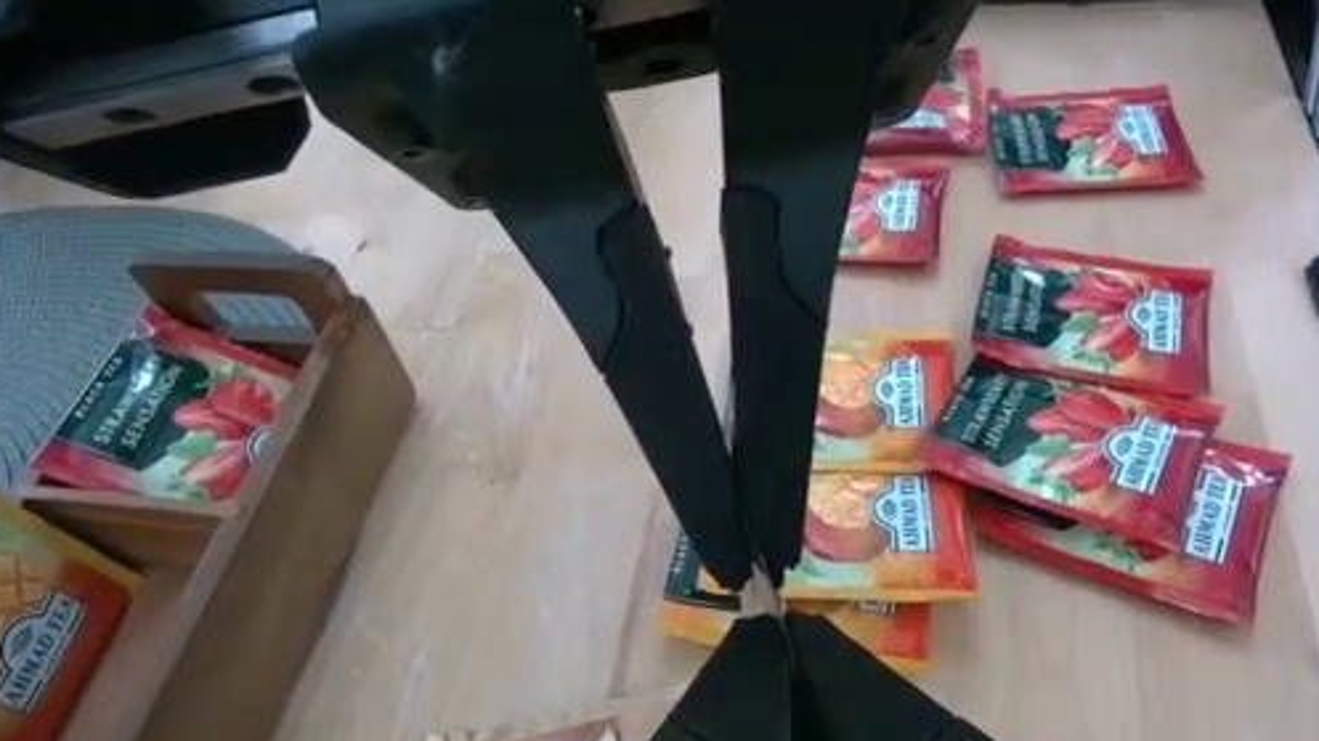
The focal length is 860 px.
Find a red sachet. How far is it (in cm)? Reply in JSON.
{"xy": [1089, 317], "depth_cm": 28.9}
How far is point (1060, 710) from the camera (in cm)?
22.3
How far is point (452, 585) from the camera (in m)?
0.27
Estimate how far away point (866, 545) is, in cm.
24.2
